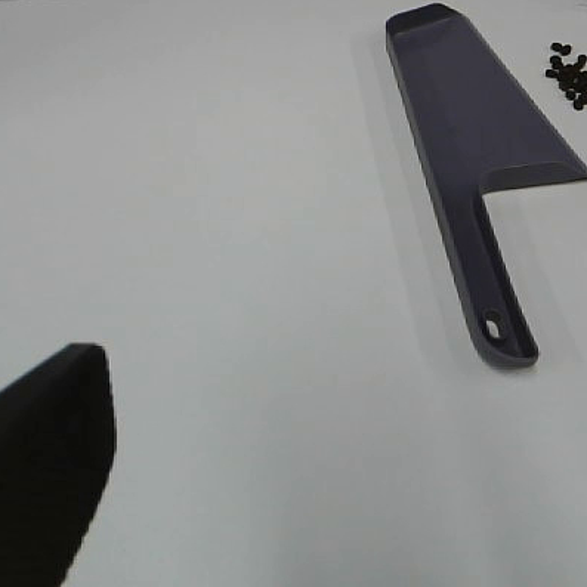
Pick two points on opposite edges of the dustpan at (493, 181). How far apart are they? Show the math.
Physical size ≈ 11.1 cm
Edge pixels: (430, 200), (579, 156)
Size in pixels = √((579 − 430)² + (200 − 156)²) = 155 px
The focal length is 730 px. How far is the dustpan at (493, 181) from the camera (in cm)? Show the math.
Distance = focal length × physical size ÷ size in pixels = 730 × 11.1 ÷ 155 = 52.3 cm
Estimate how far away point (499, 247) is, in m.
0.451
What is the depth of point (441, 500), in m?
0.348
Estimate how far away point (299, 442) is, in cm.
36.8
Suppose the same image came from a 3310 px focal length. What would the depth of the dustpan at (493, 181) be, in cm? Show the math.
Distance = focal length × physical size ÷ size in pixels = 3310 × 11.1 ÷ 155 = 237.0 cm
